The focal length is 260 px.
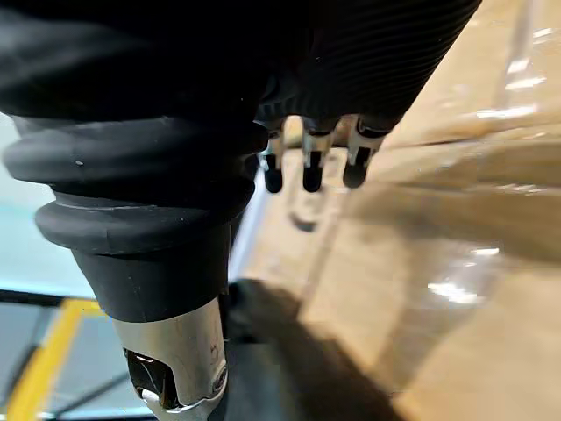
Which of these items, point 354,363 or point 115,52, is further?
point 354,363

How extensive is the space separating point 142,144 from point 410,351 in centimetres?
19.2

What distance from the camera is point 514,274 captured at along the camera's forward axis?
135mm

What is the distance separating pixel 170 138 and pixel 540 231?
172mm

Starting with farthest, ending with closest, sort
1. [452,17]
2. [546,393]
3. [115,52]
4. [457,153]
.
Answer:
[457,153]
[546,393]
[452,17]
[115,52]

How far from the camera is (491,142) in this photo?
0.16 metres

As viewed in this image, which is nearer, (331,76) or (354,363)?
(331,76)

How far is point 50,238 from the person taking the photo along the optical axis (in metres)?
0.06

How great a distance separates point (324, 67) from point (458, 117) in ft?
0.52

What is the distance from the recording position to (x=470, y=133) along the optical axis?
6.71 inches

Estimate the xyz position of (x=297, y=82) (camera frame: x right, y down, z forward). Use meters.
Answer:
(0.006, -0.036, 0.070)

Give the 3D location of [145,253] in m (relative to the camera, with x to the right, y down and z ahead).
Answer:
(-0.028, 0.007, 0.058)

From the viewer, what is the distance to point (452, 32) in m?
0.07

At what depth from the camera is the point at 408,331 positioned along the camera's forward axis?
6.90 inches

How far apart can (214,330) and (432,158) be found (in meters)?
0.18

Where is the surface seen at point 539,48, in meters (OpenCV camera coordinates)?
(0.151, -0.097, 0.146)

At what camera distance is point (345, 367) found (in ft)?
0.68

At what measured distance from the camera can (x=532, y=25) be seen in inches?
5.88

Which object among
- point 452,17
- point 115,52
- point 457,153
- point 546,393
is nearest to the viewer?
point 115,52

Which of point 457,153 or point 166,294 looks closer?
point 166,294

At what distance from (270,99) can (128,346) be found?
3.12 inches

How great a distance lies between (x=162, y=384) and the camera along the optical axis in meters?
0.08

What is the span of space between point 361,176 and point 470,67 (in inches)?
4.51
